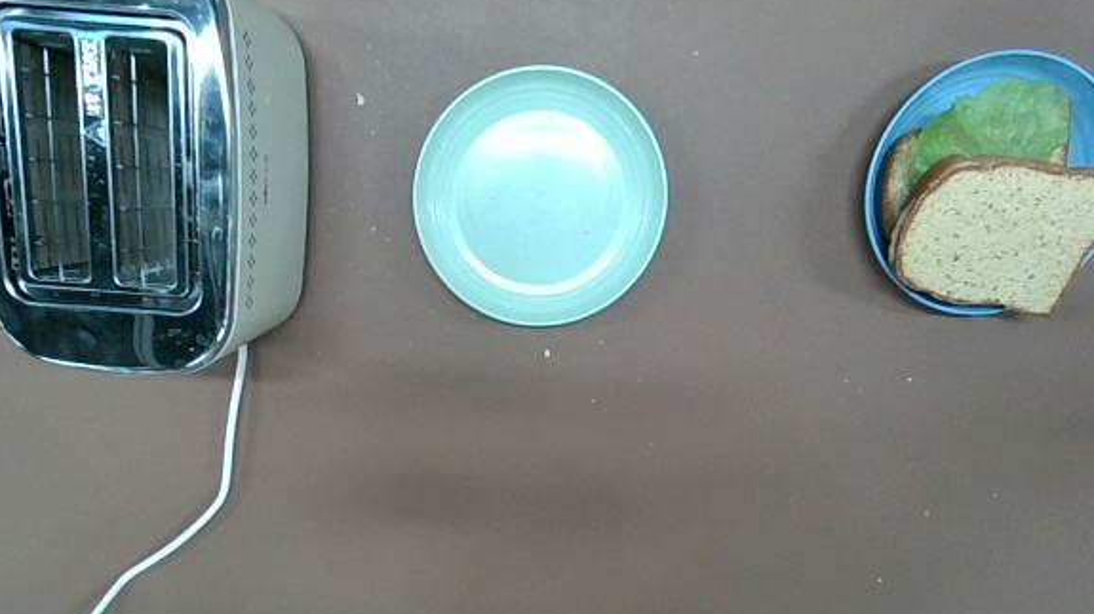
Query: What's the minimum gripper opening that fits around the blue plate at (543, 173)? Tell me briefly.
Result: Around 19.9 cm across.
